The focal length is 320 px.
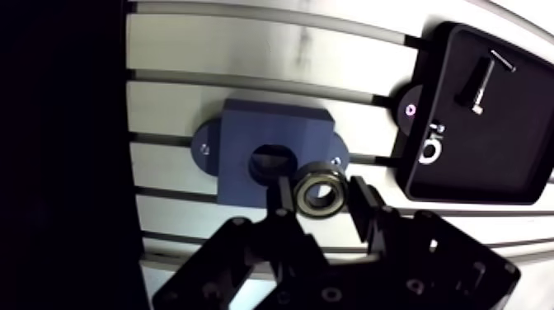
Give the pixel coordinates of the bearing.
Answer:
[321, 191]

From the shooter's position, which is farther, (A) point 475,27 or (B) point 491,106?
(B) point 491,106

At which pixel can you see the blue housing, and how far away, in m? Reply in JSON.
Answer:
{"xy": [277, 132], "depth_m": 0.209}

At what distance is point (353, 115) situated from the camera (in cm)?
23.1

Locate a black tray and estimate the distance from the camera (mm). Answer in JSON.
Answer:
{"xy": [494, 157], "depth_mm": 246}

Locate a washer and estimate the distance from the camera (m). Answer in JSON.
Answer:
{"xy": [429, 152], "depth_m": 0.239}

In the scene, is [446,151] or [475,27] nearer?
[475,27]

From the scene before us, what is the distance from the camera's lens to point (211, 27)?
0.649 feet

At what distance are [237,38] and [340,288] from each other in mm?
172

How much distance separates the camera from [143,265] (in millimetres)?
281

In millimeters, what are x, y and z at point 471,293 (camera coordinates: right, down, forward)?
(76, 50, 91)

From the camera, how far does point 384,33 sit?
20.9 cm

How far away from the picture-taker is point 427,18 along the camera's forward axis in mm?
194

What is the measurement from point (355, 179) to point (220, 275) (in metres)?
0.094

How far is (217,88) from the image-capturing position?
8.61 inches

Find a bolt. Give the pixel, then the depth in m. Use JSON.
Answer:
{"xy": [480, 96], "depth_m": 0.205}

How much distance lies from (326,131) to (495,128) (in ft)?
0.563

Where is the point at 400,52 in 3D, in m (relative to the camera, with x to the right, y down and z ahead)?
(0.099, -0.077, 0.207)

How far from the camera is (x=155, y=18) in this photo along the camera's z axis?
0.193 meters

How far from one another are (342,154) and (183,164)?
12.4cm

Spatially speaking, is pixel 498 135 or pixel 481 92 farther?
pixel 498 135

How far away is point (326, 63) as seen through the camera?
0.693 feet
